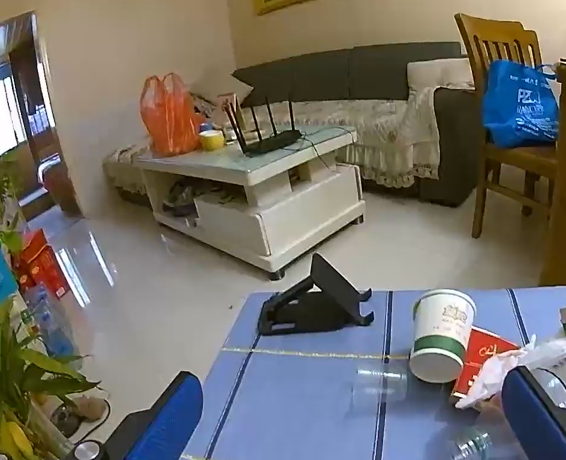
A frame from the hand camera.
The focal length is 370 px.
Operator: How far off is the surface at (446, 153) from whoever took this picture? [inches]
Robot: Around 60.6 in
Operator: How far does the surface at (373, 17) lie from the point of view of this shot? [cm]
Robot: Around 233.9 cm
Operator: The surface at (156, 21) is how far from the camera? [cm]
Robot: Around 290.7 cm
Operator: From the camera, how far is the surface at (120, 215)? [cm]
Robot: Around 270.1 cm
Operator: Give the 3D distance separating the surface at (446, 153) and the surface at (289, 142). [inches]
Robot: Around 28.4 in
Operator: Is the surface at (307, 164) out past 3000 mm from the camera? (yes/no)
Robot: No
